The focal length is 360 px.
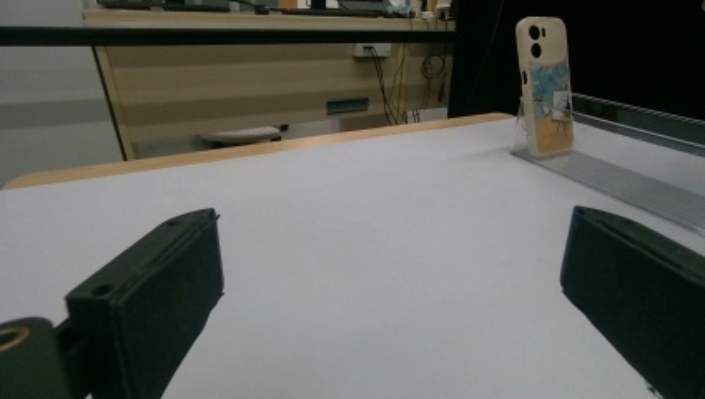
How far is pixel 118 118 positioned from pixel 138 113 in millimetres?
65

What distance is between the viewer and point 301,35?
43.16 inches

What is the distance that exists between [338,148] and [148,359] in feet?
1.376

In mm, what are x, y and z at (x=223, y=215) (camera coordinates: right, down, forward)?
(-113, 14, 314)

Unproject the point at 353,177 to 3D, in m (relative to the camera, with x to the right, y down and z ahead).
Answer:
(0.000, -0.024, 0.393)

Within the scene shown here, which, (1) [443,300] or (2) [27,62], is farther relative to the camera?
(2) [27,62]

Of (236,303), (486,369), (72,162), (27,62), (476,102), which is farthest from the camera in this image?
(476,102)

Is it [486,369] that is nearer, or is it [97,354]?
[97,354]

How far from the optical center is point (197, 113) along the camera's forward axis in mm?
1364

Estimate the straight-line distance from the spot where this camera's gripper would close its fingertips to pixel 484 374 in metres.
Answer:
0.122

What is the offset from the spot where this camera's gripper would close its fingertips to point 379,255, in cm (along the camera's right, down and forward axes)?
(1.0, 3.4, 15.8)

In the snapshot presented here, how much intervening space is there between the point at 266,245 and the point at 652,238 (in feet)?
0.790

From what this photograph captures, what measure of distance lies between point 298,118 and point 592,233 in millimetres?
1555

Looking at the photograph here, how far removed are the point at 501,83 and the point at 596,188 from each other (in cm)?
109.2

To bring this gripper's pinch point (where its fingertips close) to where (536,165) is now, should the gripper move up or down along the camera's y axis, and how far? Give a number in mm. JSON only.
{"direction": "up", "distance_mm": 50}

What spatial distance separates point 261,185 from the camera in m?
0.369

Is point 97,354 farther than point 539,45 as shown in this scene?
No

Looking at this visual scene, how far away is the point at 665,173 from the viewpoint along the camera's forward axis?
0.422 meters

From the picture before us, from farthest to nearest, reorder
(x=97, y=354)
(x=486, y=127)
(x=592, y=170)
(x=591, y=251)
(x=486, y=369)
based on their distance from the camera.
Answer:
1. (x=486, y=127)
2. (x=592, y=170)
3. (x=486, y=369)
4. (x=591, y=251)
5. (x=97, y=354)

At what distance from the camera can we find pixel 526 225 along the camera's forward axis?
0.315m

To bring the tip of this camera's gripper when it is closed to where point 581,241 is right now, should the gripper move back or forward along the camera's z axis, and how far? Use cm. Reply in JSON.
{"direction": "back", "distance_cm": 2.5}

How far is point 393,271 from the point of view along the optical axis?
0.254 meters

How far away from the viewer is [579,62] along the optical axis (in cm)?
106.5

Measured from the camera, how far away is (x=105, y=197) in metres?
0.335

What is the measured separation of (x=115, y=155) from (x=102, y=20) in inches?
17.17

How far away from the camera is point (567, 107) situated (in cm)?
46.4

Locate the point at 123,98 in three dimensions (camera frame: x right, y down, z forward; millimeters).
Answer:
(-790, -346, 1232)
